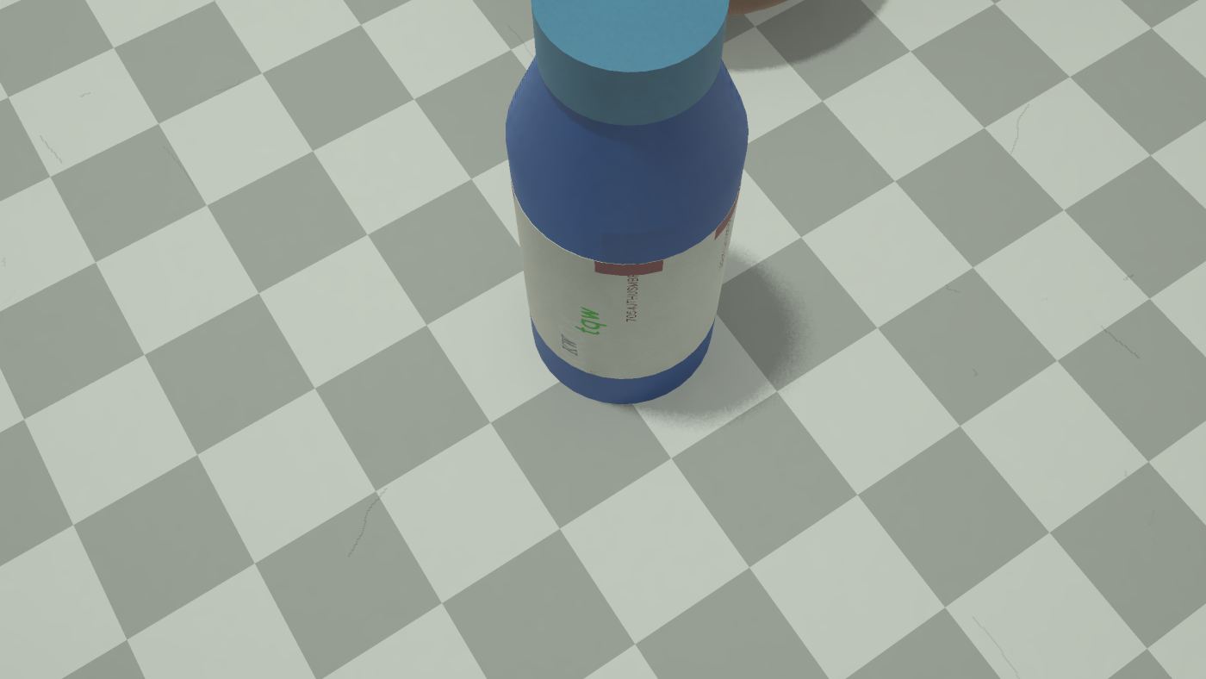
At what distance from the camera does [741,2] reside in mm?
280

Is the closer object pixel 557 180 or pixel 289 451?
pixel 557 180

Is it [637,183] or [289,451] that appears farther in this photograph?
[289,451]

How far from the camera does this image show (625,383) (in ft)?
0.832

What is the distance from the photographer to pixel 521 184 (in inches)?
7.87

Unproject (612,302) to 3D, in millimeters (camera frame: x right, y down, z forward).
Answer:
(2, -7, 218)

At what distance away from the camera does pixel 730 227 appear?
219mm

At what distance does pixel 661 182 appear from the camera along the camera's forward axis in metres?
0.188

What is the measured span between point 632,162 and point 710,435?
9.4 centimetres

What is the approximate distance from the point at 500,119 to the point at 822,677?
0.522ft

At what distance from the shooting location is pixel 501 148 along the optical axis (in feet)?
0.967

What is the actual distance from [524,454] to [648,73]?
4.56 inches

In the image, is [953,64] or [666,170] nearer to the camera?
[666,170]

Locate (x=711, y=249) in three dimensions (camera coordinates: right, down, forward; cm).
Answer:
(2.0, -1.7, 21.3)

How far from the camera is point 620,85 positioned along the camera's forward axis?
0.554 ft

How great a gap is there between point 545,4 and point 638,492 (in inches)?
4.73

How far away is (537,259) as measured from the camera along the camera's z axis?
0.718ft
